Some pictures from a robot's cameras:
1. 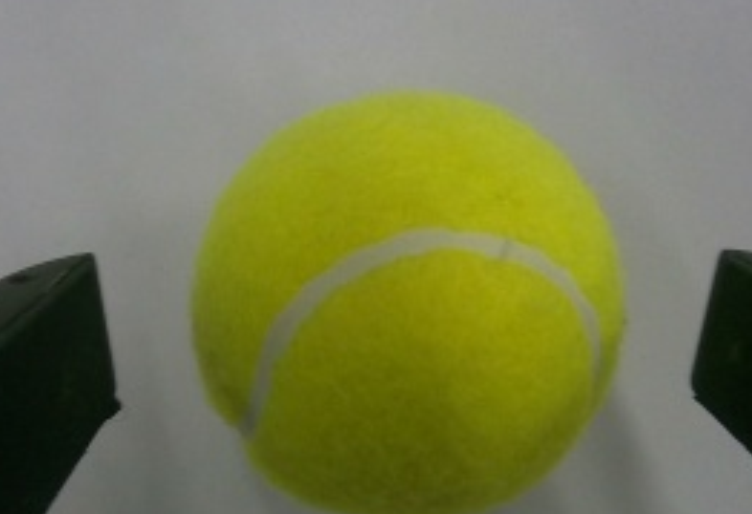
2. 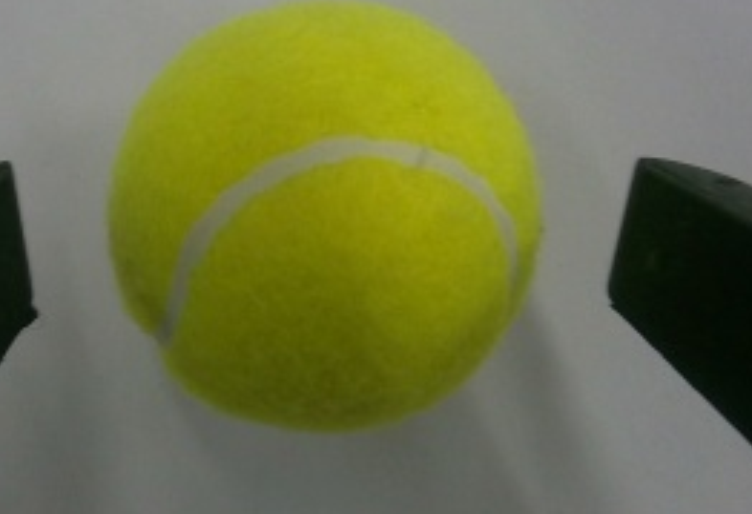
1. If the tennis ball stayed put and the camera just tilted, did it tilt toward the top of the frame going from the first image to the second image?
no
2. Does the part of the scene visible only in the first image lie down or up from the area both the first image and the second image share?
up
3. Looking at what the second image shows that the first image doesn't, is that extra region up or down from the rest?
down
